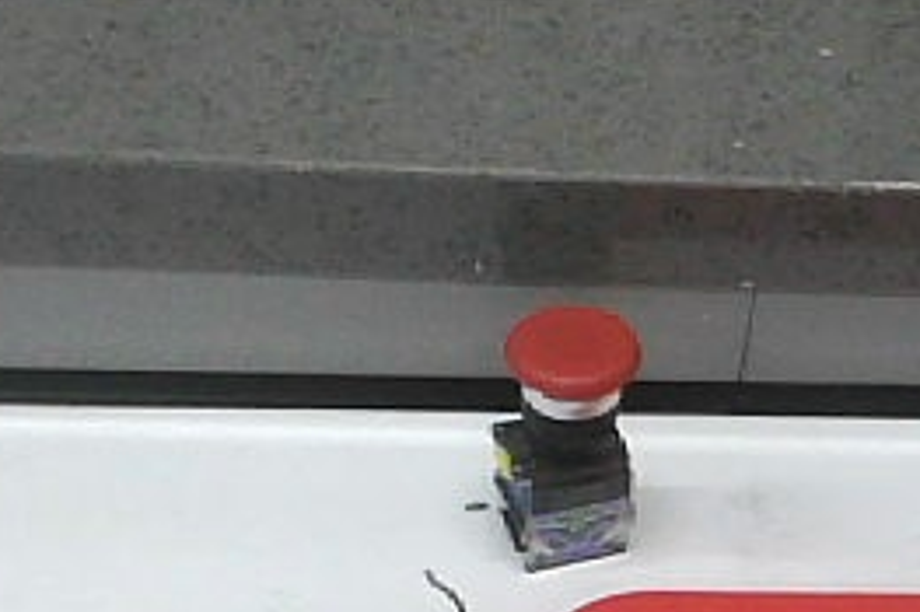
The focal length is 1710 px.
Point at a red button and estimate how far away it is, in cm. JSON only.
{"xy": [575, 354], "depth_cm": 47.8}
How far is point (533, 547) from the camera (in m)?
0.513
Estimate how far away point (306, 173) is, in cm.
50.2
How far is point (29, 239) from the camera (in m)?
0.516
